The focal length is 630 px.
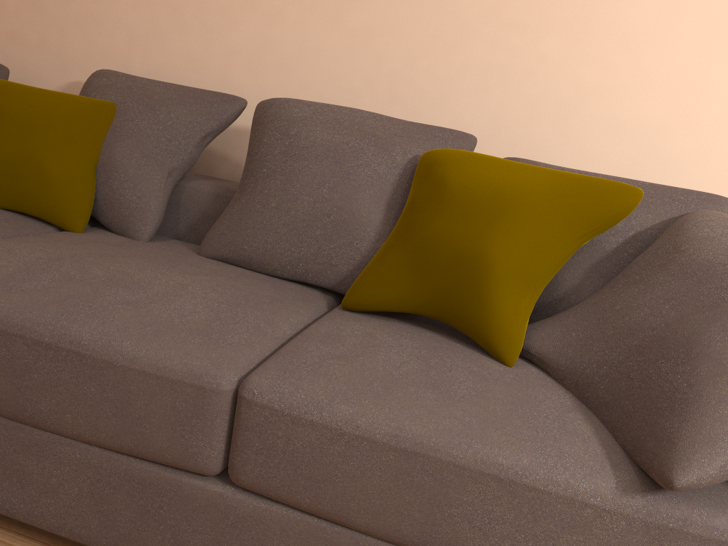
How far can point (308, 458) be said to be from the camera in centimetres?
122

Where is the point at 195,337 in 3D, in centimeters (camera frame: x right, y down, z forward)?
(-37, 14, 137)

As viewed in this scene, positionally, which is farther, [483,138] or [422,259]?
[483,138]

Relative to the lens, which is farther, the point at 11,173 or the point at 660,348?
the point at 11,173

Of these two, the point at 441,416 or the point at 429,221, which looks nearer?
the point at 441,416

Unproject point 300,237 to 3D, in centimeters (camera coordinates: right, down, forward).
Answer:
(-19, -11, 190)

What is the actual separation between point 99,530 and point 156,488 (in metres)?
0.19

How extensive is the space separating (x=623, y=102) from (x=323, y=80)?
1.14 m

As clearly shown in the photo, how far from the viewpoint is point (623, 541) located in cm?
109

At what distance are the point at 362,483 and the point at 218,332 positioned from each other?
475 millimetres

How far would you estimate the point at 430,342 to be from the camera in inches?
61.8

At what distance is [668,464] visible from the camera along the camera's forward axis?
3.42 ft

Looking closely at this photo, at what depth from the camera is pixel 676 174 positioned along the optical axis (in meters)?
2.29

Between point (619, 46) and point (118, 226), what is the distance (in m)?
1.87

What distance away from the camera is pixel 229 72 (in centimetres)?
264

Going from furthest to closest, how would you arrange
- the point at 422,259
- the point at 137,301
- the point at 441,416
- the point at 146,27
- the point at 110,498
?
the point at 146,27
the point at 422,259
the point at 137,301
the point at 110,498
the point at 441,416

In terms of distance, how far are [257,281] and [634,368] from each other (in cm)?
106

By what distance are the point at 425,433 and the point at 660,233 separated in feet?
3.03

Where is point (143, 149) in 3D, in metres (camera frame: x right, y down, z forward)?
(-0.76, -0.43, 2.19)

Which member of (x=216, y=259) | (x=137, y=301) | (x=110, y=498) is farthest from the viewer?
(x=216, y=259)

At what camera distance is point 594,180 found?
159cm

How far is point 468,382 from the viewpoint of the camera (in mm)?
1356

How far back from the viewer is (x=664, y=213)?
1.67 m
